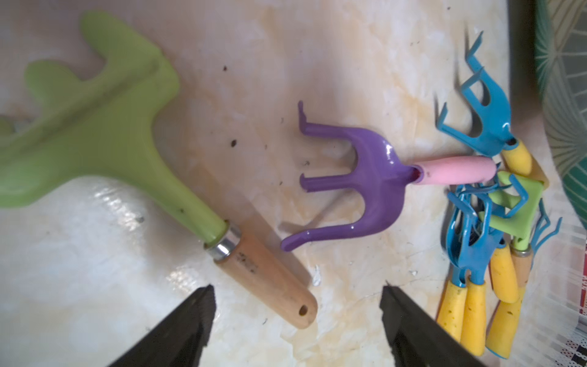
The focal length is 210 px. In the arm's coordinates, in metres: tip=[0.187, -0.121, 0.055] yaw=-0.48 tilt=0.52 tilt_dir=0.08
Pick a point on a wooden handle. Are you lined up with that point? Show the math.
Wooden handle: pixel (269, 279)
Going straight down, the gripper lands at: (275, 265)
Gap right in the image ≈ -0.005 m
Gap up in the image ≈ -0.006 m
Image right, in the arm's axes = (cos(yaw), sin(yaw)) = (cos(-0.48), sin(-0.48)) = (0.887, -0.462)
Image up, in the arm's axes = (-sin(yaw), cos(yaw)) = (0.462, 0.887)
Move = gap right × image right + gap up × image up = -0.005 × (0.887, -0.462) + (-0.006) × (0.462, 0.887) = (-0.007, -0.003) m
Goal = tip + move = (0.187, -0.121) + (-0.007, -0.003) = (0.180, -0.124) m
Length of the move = √((-0.007)² + (-0.003)²) = 0.008 m
Lined up (within 0.02 m)? 0.008 < 0.02, so yes
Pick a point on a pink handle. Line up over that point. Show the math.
Pink handle: pixel (455, 171)
Going straight down, the gripper lands at: (275, 265)
Gap right in the image ≈ 0.163 m
Gap up in the image ≈ 0.040 m
Image right, in the arm's axes = (cos(yaw), sin(yaw)) = (cos(-0.48), sin(-0.48)) = (0.887, -0.462)
Image up, in the arm's axes = (-sin(yaw), cos(yaw)) = (0.462, 0.887)
Move = gap right × image right + gap up × image up = 0.163 × (0.887, -0.462) + 0.040 × (0.462, 0.887) = (0.163, -0.040) m
Goal = tip + move = (0.187, -0.121) + (0.163, -0.040) = (0.350, -0.161) m
Length of the move = √(0.163² + (-0.040)²) = 0.168 m
Lined up to begin with (within 0.02 m)? 0.168 ≥ 0.02, so no
